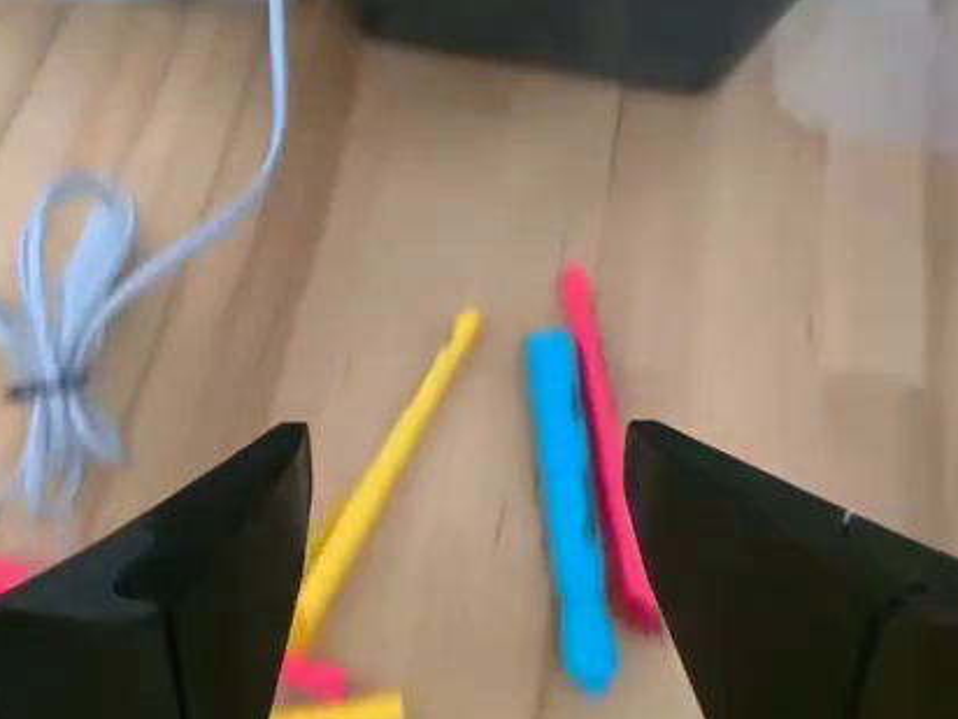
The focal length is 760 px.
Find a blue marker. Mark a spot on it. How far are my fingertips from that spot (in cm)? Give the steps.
Where the fingertips would meet: at (475, 462), depth ≈ 11.0 cm
Blue marker: at (563, 447), depth ≈ 26.1 cm
Forward = object depth - fingertip depth = 26.1 - 11.0 = 15.1 cm
Right of the fingertips ≈ 4.5 cm
Down from the fingertips ≈ 2.2 cm
Distance = √(forward² + right² + down²) = √(15.1² + 4.5² + 2.2²) = 15.9 cm
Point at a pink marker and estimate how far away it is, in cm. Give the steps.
Location: (603, 417)
Opposite edges: (568, 269), (640, 629)
Apparent span = √((640 - 568)² + (629 - 269)²) = 367 px
Real span ≈ 13.3 cm
Depth = focal length · real span / apparent span = 760 · 13.3 / 367 = 27.5 cm
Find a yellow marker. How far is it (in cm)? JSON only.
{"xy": [345, 536], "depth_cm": 25.7}
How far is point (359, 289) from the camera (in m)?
0.299
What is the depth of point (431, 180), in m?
0.317
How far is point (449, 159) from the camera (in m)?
0.321
